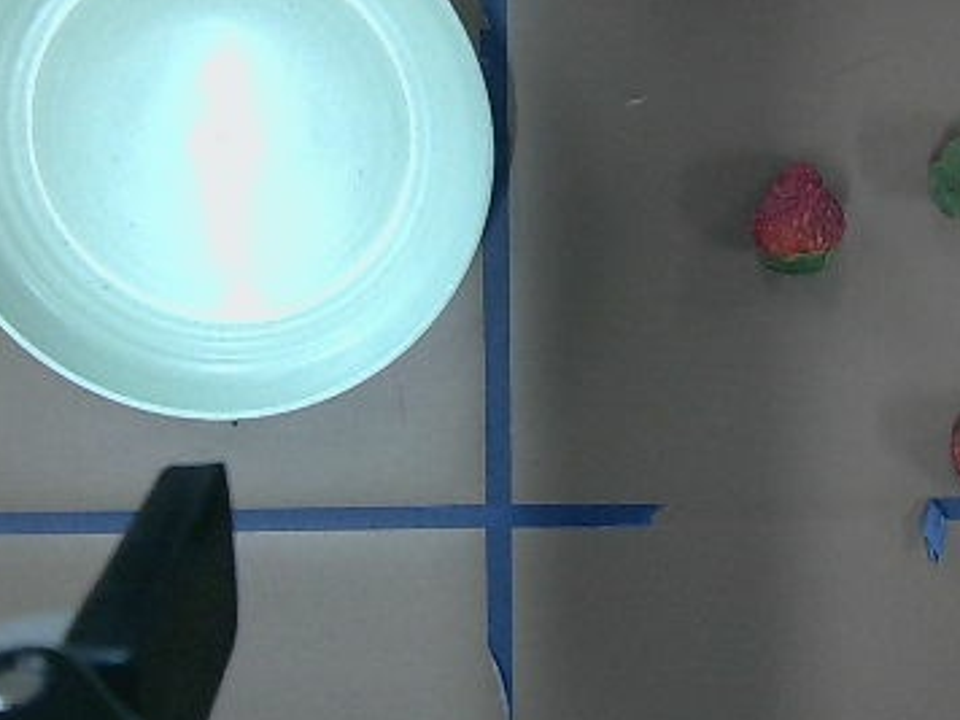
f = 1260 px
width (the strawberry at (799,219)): 3.0 cm
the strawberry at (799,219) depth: 43.7 cm
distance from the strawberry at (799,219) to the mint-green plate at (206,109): 21.2 cm
